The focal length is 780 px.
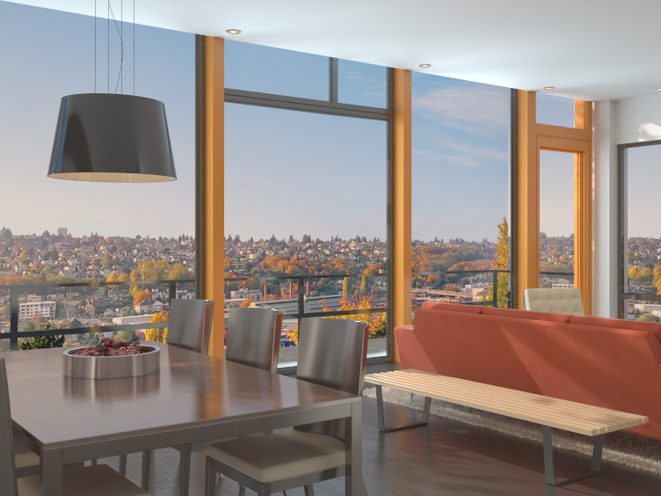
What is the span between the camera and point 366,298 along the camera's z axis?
8.28m

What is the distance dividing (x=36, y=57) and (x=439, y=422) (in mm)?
4289

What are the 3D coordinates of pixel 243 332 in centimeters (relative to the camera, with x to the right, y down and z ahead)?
(-45, 44, 406)

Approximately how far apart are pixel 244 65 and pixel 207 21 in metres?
0.92

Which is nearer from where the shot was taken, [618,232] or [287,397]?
[287,397]

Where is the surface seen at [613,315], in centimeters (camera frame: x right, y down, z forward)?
(368, 88, 999)

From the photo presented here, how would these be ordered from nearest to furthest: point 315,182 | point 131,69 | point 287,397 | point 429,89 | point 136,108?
point 287,397, point 136,108, point 131,69, point 315,182, point 429,89

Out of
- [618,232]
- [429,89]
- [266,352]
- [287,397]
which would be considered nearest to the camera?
[287,397]

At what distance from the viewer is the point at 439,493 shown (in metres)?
4.03

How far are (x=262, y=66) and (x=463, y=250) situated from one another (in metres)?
3.22

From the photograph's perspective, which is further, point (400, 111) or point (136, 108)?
point (400, 111)

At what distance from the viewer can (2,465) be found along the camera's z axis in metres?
2.38

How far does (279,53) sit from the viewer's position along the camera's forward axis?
25.1 ft

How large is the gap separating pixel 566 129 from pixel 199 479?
23.5 feet

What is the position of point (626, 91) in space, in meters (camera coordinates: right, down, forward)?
(3.64, -1.92, 9.40)

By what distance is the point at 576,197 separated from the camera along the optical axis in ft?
33.1

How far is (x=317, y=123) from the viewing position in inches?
312

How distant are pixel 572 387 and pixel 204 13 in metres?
4.05

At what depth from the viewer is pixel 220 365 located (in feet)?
12.5

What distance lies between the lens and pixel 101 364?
3453 millimetres

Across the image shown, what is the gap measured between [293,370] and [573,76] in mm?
4464

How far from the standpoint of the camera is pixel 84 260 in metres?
6.63
